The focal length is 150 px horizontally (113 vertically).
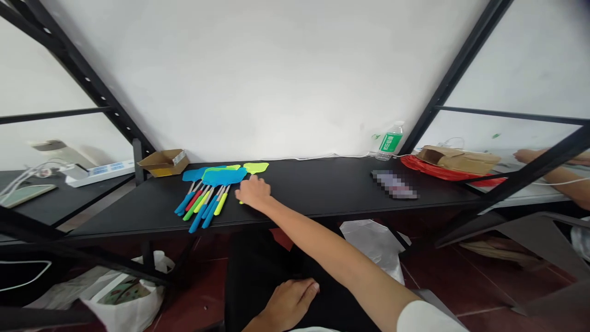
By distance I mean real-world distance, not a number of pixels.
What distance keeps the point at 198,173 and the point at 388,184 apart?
2.282ft

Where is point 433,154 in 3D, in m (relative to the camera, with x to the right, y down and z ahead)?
(0.596, -0.072, 0.645)

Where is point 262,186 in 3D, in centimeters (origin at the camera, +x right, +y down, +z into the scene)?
(-10.0, 7.3, 41.1)

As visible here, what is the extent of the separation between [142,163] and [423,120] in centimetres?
112.4

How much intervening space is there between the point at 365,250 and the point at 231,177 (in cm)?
100.0

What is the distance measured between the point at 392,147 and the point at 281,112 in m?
0.520

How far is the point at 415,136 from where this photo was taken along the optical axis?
2.282ft

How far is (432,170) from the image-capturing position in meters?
0.566

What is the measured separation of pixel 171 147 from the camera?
2.031ft

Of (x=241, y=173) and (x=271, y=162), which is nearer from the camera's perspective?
(x=241, y=173)

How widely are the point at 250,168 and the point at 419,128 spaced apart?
0.790 m

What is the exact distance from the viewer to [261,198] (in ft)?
1.210

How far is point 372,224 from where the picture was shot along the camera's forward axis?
3.769ft

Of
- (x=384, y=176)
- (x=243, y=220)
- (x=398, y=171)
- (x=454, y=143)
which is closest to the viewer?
(x=243, y=220)

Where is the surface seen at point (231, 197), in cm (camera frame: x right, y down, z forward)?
(-19.9, 12.4, 44.3)

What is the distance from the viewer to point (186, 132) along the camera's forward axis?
595 millimetres

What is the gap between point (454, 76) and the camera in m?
0.506

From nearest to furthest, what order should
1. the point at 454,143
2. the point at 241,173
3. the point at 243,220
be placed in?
the point at 243,220 → the point at 241,173 → the point at 454,143

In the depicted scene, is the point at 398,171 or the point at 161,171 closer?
the point at 161,171

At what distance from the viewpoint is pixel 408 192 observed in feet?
1.550

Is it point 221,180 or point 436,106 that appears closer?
point 221,180

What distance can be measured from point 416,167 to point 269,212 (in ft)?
2.093

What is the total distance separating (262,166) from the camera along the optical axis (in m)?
0.636
